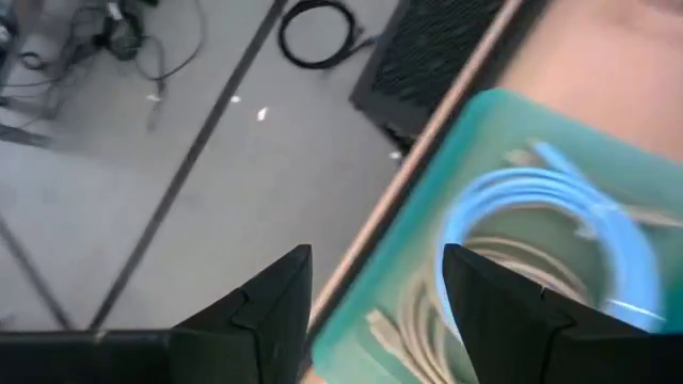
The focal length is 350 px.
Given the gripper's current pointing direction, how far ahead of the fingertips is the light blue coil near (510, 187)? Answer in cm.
I'd say 14.1 cm.
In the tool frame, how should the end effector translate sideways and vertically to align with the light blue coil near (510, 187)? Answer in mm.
Move the gripper 110 mm right and 24 mm down.
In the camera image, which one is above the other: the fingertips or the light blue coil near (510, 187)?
In the camera image, the light blue coil near (510, 187) is above the fingertips.
